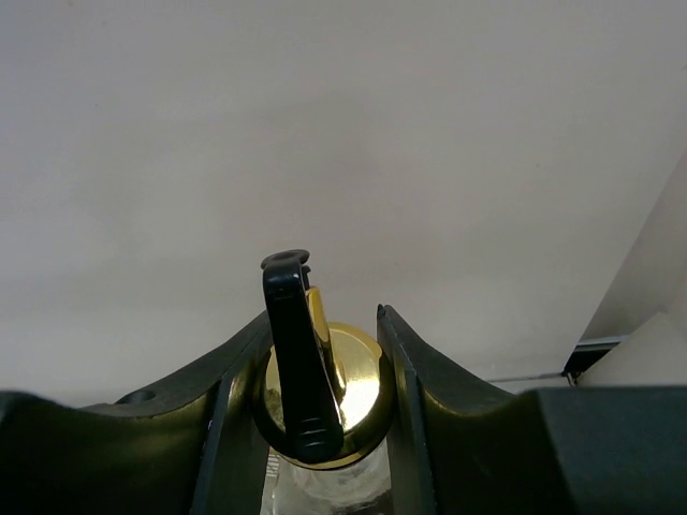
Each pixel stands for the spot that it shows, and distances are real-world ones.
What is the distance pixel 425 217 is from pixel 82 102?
0.274 m

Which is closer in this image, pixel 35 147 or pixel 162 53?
pixel 162 53

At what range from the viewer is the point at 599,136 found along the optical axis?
0.319 meters

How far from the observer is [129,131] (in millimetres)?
305

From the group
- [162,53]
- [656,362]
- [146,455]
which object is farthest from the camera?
[656,362]

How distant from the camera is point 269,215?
36.6 cm

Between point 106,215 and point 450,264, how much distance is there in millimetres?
317

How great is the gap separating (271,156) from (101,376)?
43.0 centimetres

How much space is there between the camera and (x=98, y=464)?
45 millimetres

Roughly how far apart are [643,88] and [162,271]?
42.7cm

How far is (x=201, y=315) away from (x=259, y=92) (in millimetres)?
272

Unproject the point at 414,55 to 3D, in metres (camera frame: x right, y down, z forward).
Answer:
(0.045, -0.133, 0.272)

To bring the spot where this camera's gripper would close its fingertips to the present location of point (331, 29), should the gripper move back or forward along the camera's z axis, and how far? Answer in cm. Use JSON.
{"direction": "forward", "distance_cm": 11.0}

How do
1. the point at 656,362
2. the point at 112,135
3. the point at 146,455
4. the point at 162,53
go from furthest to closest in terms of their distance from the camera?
1. the point at 656,362
2. the point at 112,135
3. the point at 162,53
4. the point at 146,455

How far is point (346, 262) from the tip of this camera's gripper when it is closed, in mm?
264

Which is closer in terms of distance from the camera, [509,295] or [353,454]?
[353,454]

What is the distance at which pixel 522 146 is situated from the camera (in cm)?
32.3

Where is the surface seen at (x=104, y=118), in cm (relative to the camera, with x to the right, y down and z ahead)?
(-17.0, -10.0, 29.7)

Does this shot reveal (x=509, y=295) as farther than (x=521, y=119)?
Yes

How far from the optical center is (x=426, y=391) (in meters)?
0.075

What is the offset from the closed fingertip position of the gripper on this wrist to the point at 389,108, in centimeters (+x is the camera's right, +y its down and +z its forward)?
(3.6, -12.6, 14.9)

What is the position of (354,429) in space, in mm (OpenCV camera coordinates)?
(2, 40, 100)

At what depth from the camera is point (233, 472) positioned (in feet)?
0.276

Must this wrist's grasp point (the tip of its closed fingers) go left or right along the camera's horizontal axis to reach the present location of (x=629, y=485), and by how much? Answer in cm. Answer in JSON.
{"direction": "right", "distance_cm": 2.5}

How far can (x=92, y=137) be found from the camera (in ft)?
1.009

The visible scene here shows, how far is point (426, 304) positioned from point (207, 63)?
0.315 meters

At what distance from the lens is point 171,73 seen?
10.84 inches
